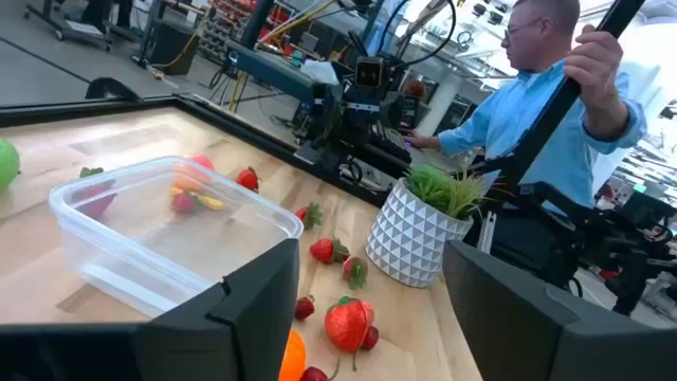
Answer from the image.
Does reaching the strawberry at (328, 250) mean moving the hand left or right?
left
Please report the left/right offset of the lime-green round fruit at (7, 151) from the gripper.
left: 31.7 centimetres
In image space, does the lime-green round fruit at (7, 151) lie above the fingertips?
yes
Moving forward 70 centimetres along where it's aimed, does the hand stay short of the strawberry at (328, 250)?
no
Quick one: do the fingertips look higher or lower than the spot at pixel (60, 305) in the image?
higher
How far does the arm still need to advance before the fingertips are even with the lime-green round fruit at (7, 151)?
20.8 centimetres
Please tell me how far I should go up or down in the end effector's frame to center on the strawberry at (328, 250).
down: 16.9 centimetres
